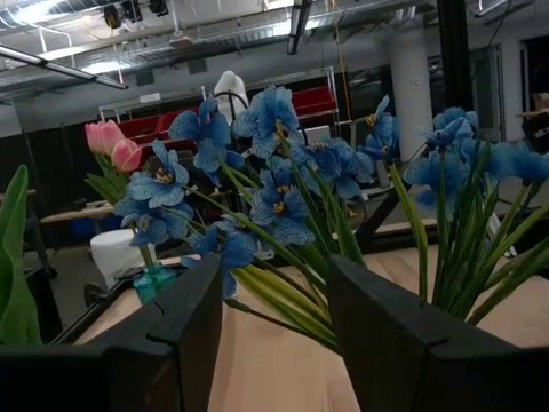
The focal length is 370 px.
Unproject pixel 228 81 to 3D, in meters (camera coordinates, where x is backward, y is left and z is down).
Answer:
(-2.458, 0.312, -0.828)

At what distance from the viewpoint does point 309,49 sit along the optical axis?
14.388 ft

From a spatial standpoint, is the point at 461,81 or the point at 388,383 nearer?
the point at 388,383

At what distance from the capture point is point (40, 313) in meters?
2.079

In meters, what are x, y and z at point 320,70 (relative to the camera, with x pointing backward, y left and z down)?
(-4.394, -0.536, -1.590)

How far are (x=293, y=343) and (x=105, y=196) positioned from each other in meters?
0.331

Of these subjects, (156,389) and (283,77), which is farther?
(283,77)

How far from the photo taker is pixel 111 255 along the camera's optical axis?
2.207 m

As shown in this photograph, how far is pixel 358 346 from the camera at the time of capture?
0.283 feet

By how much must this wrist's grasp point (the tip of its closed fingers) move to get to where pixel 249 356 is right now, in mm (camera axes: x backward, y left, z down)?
(-359, 34, 172)

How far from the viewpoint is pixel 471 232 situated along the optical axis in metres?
0.213

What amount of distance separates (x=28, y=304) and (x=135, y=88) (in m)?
4.688

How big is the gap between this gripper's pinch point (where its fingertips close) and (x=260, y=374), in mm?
366

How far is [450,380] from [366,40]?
479.6cm

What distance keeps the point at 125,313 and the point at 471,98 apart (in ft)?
2.444

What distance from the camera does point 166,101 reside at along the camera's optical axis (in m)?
4.384

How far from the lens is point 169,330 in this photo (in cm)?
6.2

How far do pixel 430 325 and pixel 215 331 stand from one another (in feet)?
0.156

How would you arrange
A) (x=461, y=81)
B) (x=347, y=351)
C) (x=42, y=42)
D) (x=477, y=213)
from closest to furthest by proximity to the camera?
(x=347, y=351) < (x=477, y=213) < (x=461, y=81) < (x=42, y=42)

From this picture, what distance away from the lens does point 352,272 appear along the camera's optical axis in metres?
0.093

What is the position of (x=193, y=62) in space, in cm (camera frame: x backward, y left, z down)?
(-440.9, 97.6, -173.2)

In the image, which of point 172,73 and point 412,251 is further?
point 172,73

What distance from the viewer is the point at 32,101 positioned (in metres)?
4.285

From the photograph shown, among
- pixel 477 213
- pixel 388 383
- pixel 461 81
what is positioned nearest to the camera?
pixel 388 383

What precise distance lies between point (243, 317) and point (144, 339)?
21.33 inches

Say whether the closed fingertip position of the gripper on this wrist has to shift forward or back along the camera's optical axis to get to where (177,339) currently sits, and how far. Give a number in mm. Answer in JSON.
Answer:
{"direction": "back", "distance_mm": 51}

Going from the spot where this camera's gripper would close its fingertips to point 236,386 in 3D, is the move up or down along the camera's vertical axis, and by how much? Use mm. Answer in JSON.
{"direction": "down", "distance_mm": 186}
